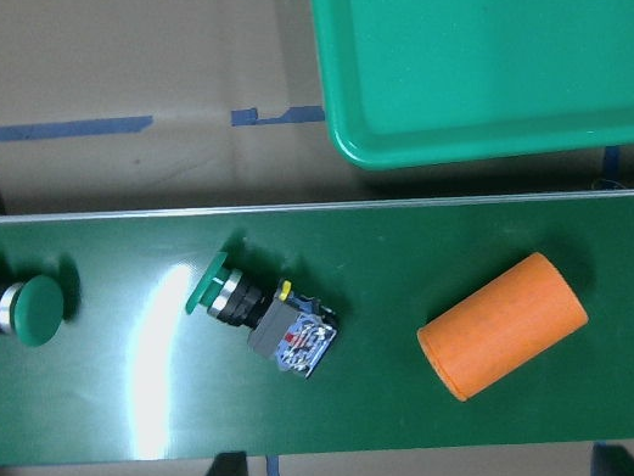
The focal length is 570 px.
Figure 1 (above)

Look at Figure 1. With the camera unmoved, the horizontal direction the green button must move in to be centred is right.
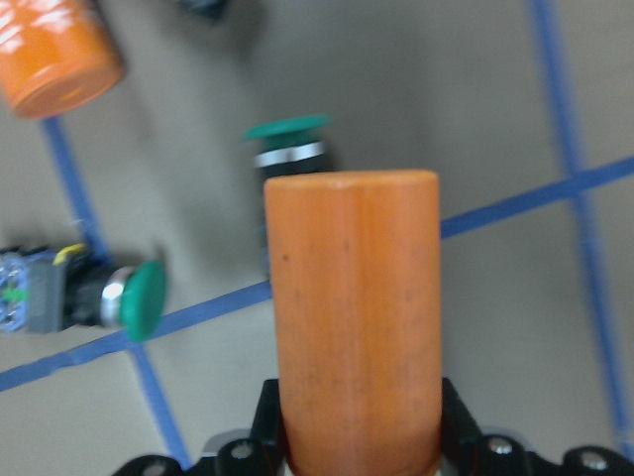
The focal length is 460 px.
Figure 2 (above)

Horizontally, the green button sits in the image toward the left.
